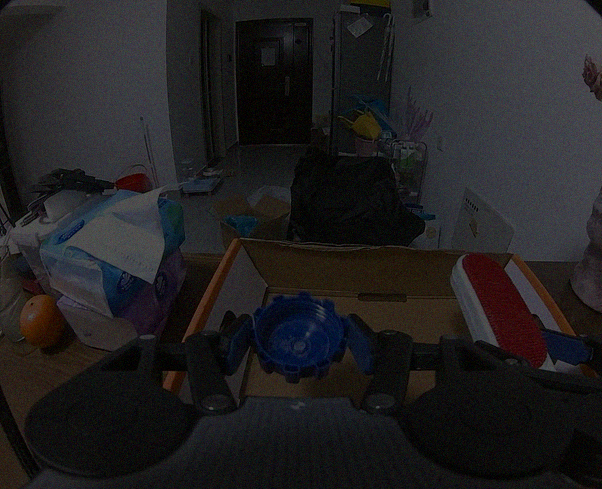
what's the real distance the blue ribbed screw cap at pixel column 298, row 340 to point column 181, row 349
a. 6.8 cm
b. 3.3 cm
a

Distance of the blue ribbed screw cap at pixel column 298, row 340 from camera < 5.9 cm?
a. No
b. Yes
a

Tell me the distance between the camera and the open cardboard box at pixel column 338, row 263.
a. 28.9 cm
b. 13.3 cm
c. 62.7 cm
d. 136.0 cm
a

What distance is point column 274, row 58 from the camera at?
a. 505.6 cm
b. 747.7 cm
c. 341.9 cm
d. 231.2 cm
c

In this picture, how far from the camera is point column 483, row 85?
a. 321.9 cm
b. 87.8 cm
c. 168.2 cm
b

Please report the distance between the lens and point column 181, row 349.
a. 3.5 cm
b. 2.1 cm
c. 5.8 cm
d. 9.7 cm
d

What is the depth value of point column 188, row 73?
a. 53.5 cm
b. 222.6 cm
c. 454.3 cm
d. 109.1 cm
b

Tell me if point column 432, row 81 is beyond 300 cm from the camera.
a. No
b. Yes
a

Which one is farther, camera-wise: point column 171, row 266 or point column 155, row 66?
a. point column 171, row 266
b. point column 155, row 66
b

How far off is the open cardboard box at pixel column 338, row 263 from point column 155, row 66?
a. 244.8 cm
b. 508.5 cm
a

